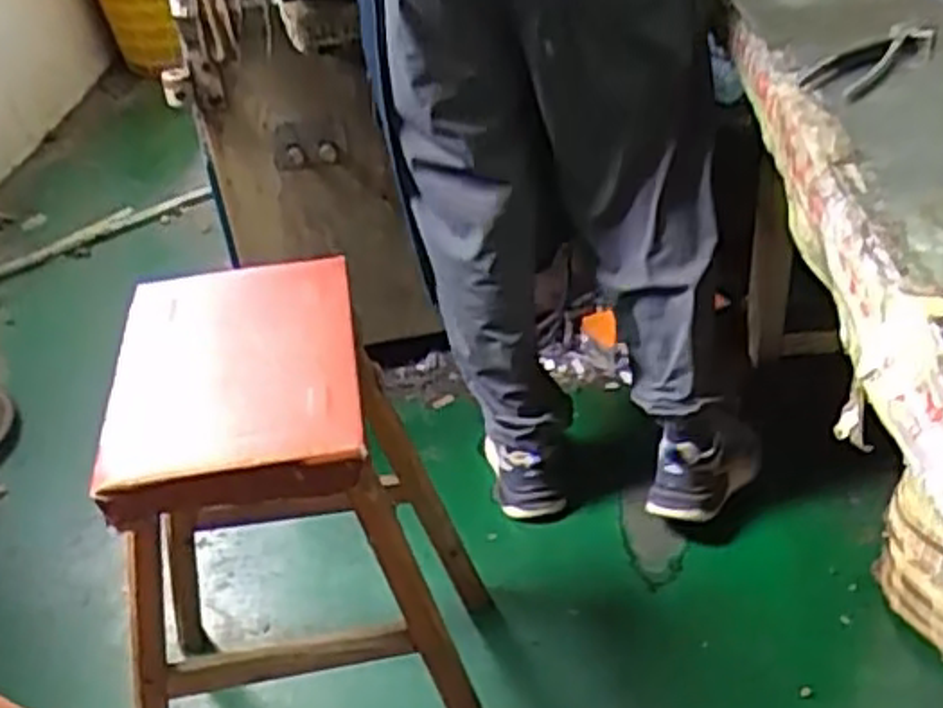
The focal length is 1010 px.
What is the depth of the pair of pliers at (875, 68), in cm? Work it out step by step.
Opposite edges: (801, 89), (936, 29)
Real size parallel to the image plane: about 13.8 cm
Size in the image = sqrt((936 - 801)^2 + (89 - 29)^2) = 148 px
Depth = focal length * real size / size in the image = 1010 * 13.8 / 148 = 94.2 cm
